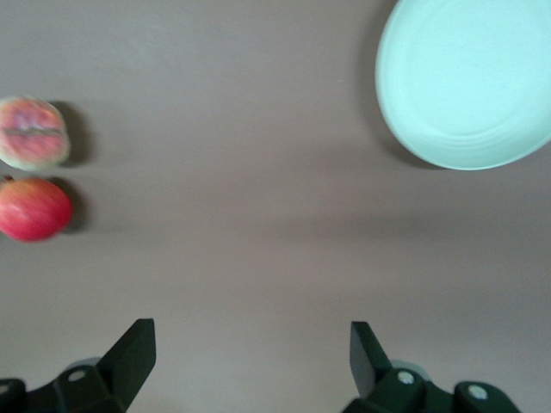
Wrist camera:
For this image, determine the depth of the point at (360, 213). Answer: 42.9 cm
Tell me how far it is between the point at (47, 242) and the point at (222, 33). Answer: 36.9 cm
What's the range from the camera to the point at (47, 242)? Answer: 46.3 cm
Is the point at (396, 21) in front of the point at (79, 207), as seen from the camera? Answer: Yes
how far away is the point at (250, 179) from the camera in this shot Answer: 42.1 cm
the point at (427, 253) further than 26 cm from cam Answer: Yes
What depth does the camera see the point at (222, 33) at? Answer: 36.7 cm
